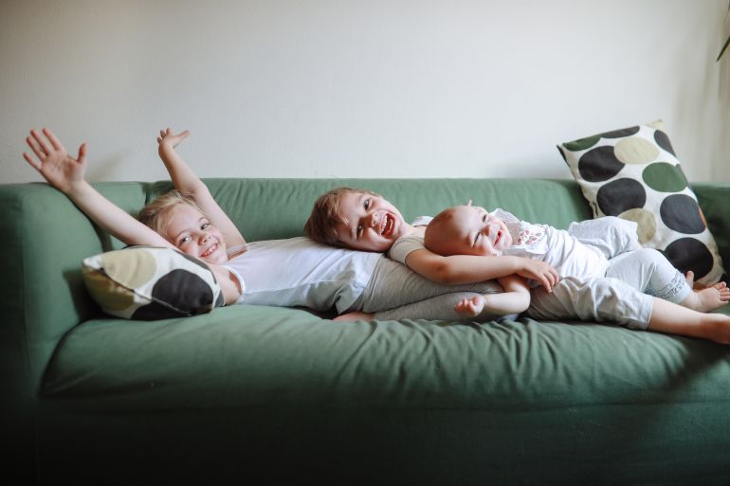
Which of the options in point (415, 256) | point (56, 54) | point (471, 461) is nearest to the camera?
point (471, 461)

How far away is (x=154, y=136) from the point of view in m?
1.90

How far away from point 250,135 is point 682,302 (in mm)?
1495

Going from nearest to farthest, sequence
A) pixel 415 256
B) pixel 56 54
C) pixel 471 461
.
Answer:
pixel 471 461 → pixel 415 256 → pixel 56 54

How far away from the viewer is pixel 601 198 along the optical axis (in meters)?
1.74

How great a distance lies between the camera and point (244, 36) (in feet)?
6.17

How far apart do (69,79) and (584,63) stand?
1965 mm

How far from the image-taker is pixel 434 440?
0.95m

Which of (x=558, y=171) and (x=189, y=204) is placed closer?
(x=189, y=204)

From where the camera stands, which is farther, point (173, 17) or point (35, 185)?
point (173, 17)

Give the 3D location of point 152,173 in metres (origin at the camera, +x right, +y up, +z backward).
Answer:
(-0.79, 0.26, -1.92)

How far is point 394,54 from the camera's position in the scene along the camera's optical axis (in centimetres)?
196

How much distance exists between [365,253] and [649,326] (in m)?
0.72

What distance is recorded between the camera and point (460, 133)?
6.64 ft

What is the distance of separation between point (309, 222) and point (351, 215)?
0.15m

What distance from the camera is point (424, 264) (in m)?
1.25

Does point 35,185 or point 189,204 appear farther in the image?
point 189,204

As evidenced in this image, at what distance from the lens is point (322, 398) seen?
0.93 m

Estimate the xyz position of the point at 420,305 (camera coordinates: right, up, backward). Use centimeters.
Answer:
(14, -16, -129)

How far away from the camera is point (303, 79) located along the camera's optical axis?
1928mm

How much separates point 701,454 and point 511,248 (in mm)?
584

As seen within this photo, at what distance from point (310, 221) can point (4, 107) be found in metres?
1.25

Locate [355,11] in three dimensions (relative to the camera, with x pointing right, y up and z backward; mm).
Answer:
(-37, 865, -1917)
